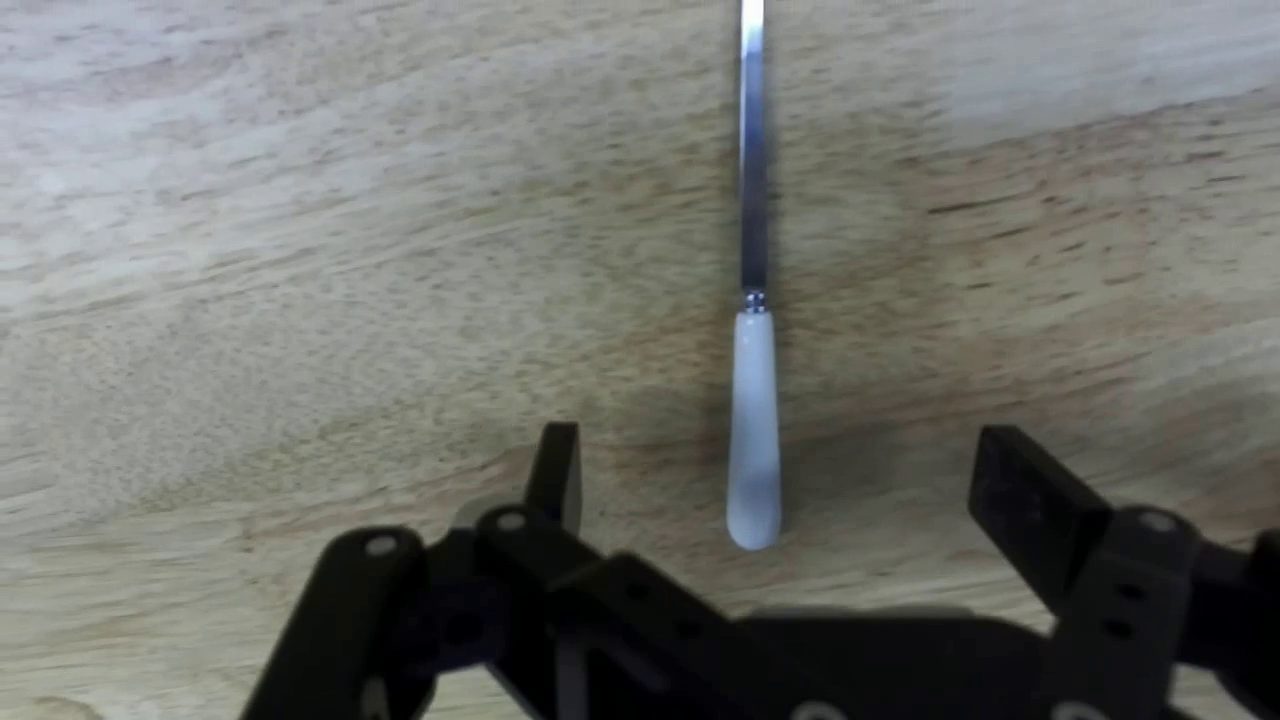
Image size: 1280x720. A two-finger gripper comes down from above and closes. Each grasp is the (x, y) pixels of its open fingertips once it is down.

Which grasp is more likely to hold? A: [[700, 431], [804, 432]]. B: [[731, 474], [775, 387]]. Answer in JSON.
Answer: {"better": "A", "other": "too_narrow"}

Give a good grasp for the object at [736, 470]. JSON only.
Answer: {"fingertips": [[686, 399], [824, 400]]}

